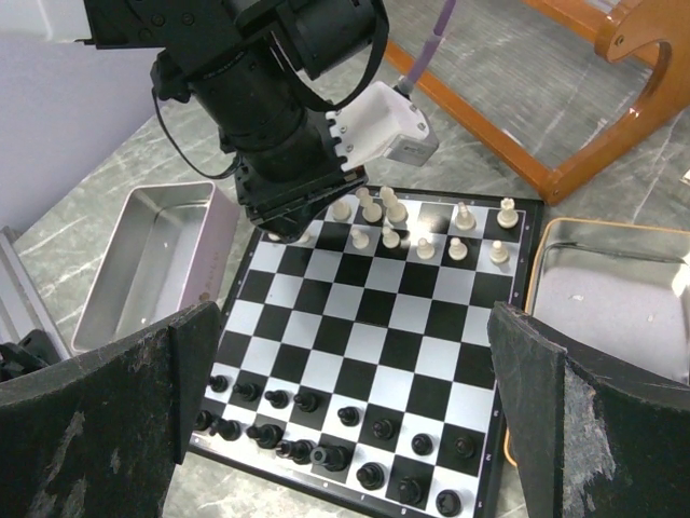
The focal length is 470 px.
> How far off is the spot at pixel column 302, row 195 from whoever took this picture?
358 mm.
> How far off is the spot at pixel column 323, row 396 from whoever took this picture?
393 mm.
> How far off is the spot at pixel column 152, row 377 from whoever took this picture?
108 mm.
